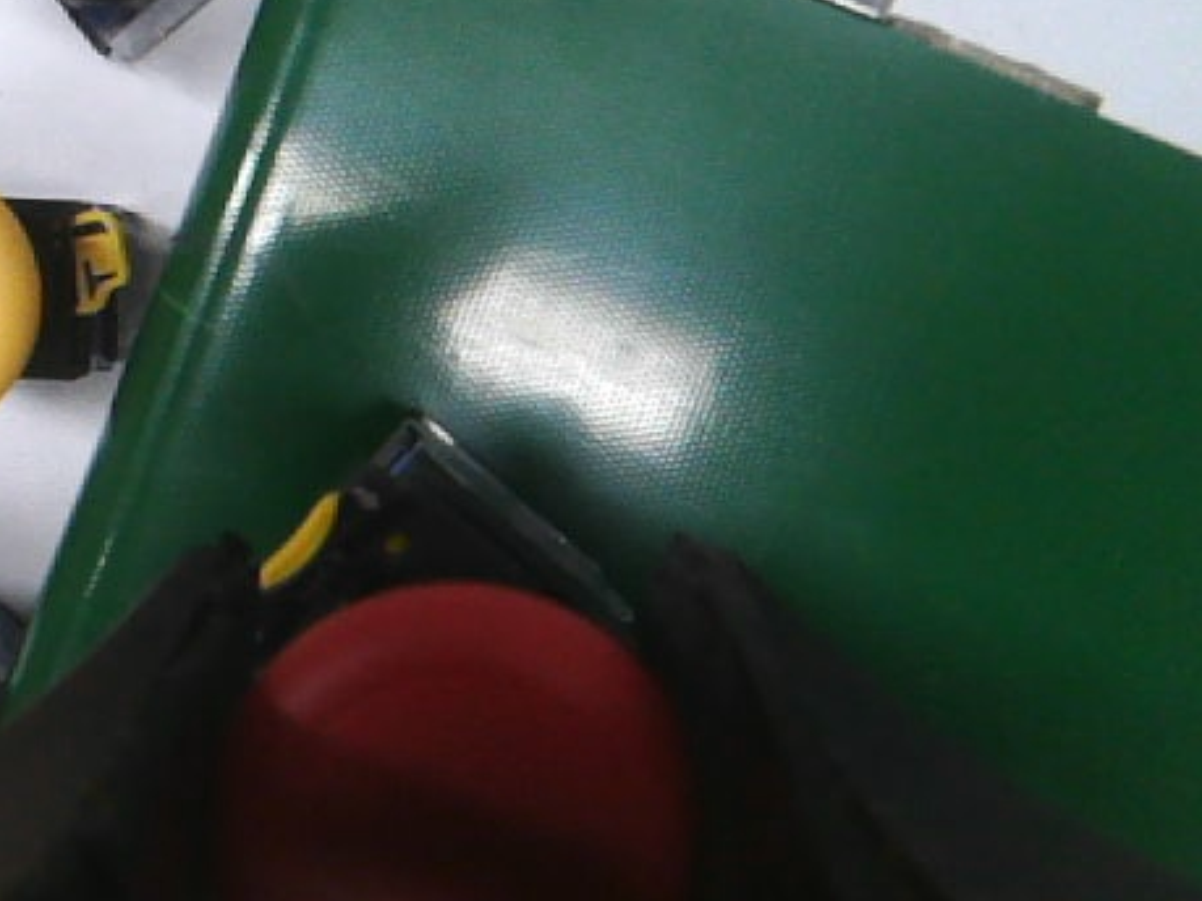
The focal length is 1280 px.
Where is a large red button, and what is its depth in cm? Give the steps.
Pixel: (456, 792)
Opposite edges: (223, 806), (690, 806)
Apparent size = 690 − 223 = 467 px
Physical size ≈ 3.7 cm
Distance from the camera = focal length × physical size ÷ apparent size = 1280 × 3.7 ÷ 467 = 10.1 cm
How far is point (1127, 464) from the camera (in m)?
0.18
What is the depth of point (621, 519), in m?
0.17
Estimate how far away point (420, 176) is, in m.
0.17
